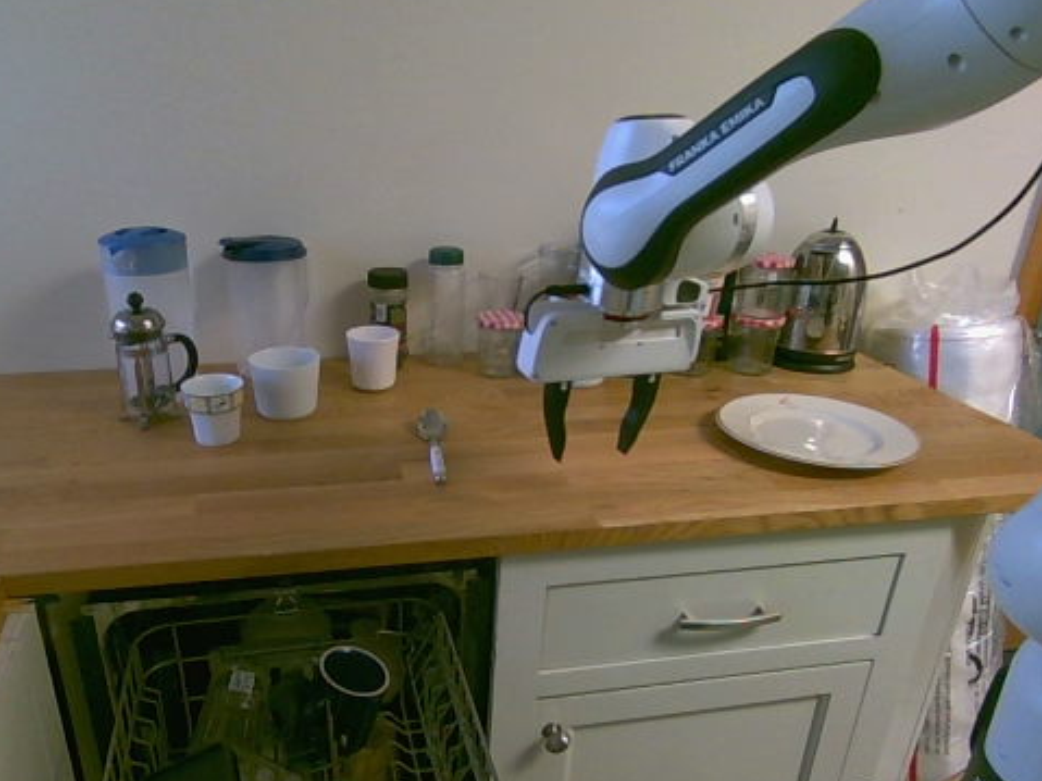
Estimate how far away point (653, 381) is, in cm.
93.4
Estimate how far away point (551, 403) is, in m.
0.92
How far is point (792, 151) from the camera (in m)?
0.60
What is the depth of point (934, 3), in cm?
54.2
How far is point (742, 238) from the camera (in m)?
0.74
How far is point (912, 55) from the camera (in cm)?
55.4
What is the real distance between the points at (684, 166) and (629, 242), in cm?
6.9
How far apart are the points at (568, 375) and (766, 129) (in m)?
0.33
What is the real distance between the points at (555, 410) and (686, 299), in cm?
16.9
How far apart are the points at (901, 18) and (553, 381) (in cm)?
42.6
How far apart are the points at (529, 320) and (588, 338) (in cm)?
6.6
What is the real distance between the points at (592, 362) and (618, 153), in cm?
20.3
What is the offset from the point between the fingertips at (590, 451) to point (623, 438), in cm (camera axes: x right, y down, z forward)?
3.8, -1.5, 0.8
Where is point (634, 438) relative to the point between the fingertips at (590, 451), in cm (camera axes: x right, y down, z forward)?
4.7, -1.4, -0.3
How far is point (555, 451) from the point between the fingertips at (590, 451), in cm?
5.0
